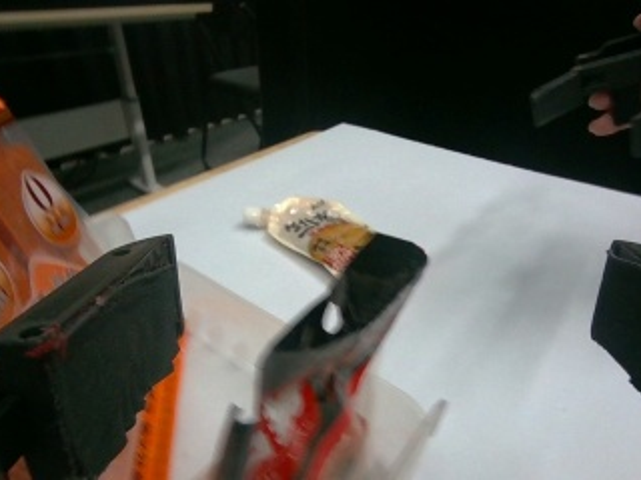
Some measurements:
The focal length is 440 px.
The depth of the pouch @ 317,231 is 417 mm.
Comparing the sachet @ 323,369 and pixel 207,39, the smaller distance from the camera belongs to the sachet @ 323,369.
Checking pixel 509,181 against pixel 149,103, the one with less depth is pixel 509,181.
The range from the camera to pixel 361,171 is 578 mm.
From the viewpoint of this photo, pixel 487,331 is 324 mm away.
The vector from the sachet @ 323,369 to the pouch @ 317,231 has a length of 296 mm.
